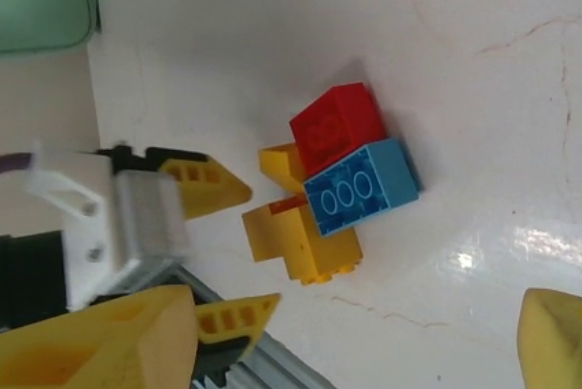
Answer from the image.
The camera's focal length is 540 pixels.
* **the blue lego at pixel column 369, row 182 forward separation from the gripper tips along the approach axis:** 14 centimeters.
